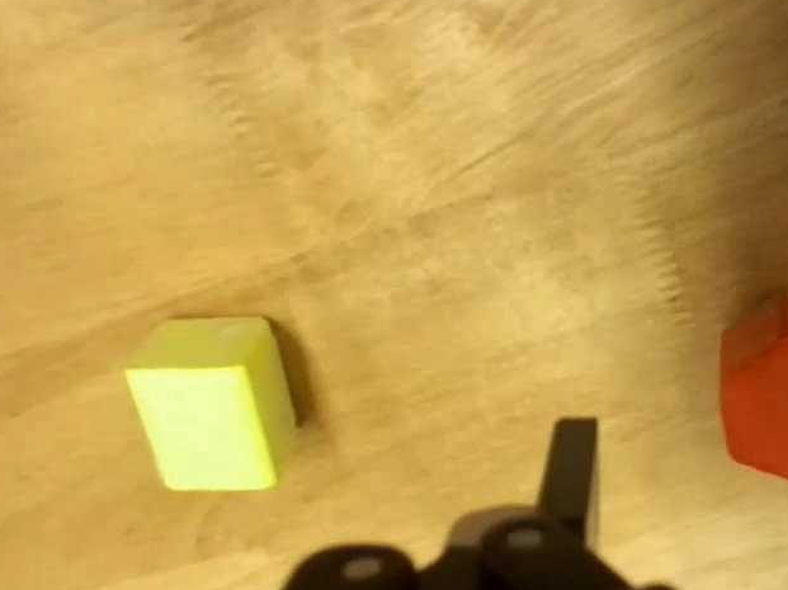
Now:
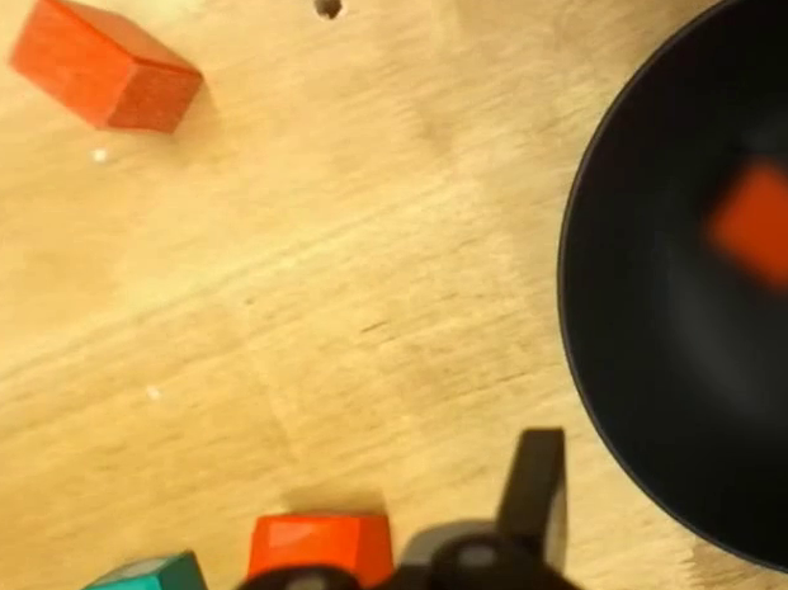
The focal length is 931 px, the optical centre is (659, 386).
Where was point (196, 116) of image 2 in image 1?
out of view
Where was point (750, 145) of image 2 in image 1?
out of view
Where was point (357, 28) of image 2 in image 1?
out of view
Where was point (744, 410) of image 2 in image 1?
out of view
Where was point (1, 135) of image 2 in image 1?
out of view
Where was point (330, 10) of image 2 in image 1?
out of view
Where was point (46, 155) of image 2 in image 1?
out of view
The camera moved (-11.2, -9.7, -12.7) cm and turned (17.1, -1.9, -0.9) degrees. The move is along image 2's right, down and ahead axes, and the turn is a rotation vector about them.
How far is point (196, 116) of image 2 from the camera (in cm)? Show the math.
Match in image 1: out of view, so can't triangulate
Estimated depth ~ 33.2 cm
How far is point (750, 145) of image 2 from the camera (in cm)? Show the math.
Match in image 1: out of view, so can't triangulate
Estimated depth ~ 30.6 cm
